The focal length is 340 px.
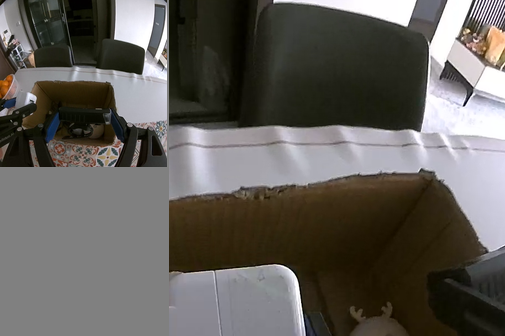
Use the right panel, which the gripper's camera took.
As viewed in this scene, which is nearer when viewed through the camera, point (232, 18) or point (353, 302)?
point (353, 302)

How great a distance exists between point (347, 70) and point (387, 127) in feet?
0.51

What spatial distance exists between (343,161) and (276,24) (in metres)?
0.29

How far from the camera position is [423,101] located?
0.74 m

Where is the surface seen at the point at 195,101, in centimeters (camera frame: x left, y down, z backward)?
(66.2, -34.6, -153.0)

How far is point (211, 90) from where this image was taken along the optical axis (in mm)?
1531

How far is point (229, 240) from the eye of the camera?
21.5 centimetres

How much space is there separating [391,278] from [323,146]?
226mm

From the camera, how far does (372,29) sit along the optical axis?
0.65 m

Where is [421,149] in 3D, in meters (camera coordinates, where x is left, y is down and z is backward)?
(-0.142, -0.034, -0.559)

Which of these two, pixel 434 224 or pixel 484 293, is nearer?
pixel 484 293

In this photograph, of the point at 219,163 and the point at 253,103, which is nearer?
the point at 219,163

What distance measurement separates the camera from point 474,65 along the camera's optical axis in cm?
234.0

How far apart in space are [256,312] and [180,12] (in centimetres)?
149.7

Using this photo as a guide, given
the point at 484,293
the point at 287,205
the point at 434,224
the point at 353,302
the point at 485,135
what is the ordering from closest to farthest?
the point at 484,293 < the point at 287,205 < the point at 434,224 < the point at 353,302 < the point at 485,135

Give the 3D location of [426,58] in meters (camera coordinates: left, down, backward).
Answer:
(-0.206, -0.241, -0.705)

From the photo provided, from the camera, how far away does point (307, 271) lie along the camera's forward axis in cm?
31.2

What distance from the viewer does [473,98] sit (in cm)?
269.7

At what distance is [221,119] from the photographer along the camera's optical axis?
1.56m

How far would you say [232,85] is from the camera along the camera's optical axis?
1545 millimetres

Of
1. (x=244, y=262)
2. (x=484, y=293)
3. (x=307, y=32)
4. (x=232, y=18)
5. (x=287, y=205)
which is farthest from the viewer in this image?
(x=232, y=18)

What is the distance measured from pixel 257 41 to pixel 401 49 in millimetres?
295

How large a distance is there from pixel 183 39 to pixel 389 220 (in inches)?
55.44
